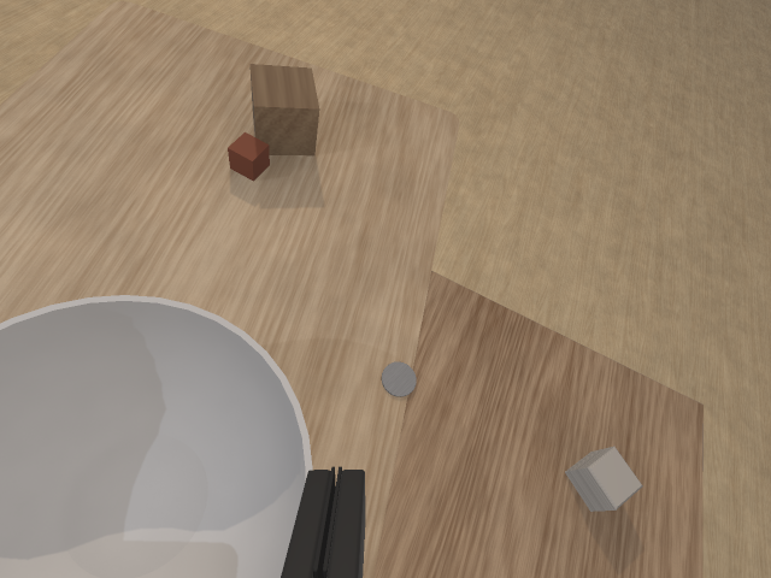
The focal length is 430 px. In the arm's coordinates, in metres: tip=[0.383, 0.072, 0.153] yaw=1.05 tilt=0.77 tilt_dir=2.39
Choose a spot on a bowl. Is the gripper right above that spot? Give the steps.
Bowl: pixel (145, 444)
Where the gripper would land if lowered straight down: (309, 508)
Error right in the image: about -0.086 m
Error up in the image: about 0.034 m
Image right, in the arm's axes = (cos(yaw), sin(yaw)) = (cos(1.05), sin(1.05)) = (0.498, 0.867)
Image up, in the arm's axes = (-sin(yaw), cos(yaw)) = (-0.867, 0.498)
Move = error right * image right + error up * image up = -0.086 * (0.498, 0.867) + 0.034 * (-0.867, 0.498) = (-0.072, -0.058) m
Target = tip + move = (0.383, 0.072) + (-0.072, -0.058) = (0.311, 0.014) m
Length of the move = sqrt((-0.072)^2 + (-0.058)^2) = 0.092 m
Lined up (within 0.02 m)? 0.092 >= 0.02, so no
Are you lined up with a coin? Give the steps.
Coin: pixel (399, 379)
Where the gripper would land if lowered straight down: (309, 508)
Error right in the image: about 0.058 m
Error up in the image: about 0.078 m
Image right, in the arm's axes = (cos(yaw), sin(yaw)) = (cos(1.05), sin(1.05)) = (0.498, 0.867)
Image up, in the arm's axes = (-sin(yaw), cos(yaw)) = (-0.867, 0.498)
Move = error right * image right + error up * image up = 0.058 * (0.498, 0.867) + 0.078 * (-0.867, 0.498) = (-0.039, 0.089) m
Target = tip + move = (0.383, 0.072) + (-0.039, 0.089) = (0.344, 0.161) m
Length of the move = sqrt((-0.039)^2 + 0.089^2) = 0.097 m
Lined up (within 0.02 m)? 0.097 >= 0.02, so no
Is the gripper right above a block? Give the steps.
Block: pixel (604, 479)
Where the gripper would land if lowered straight down: (309, 508)
Error right in the image: about 0.176 m
Error up in the image: about 0.017 m
Image right, in the arm's axes = (cos(yaw), sin(yaw)) = (cos(1.05), sin(1.05)) = (0.498, 0.867)
Image up, in the arm's axes = (-sin(yaw), cos(yaw)) = (-0.867, 0.498)
Move = error right * image right + error up * image up = 0.176 * (0.498, 0.867) + 0.017 * (-0.867, 0.498) = (0.073, 0.161) m
Target = tip + move = (0.383, 0.072) + (0.073, 0.161) = (0.456, 0.233) m
Length of the move = sqrt(0.073^2 + 0.161^2) = 0.177 m
Lined up (within 0.02 m)? 0.177 >= 0.02, so no
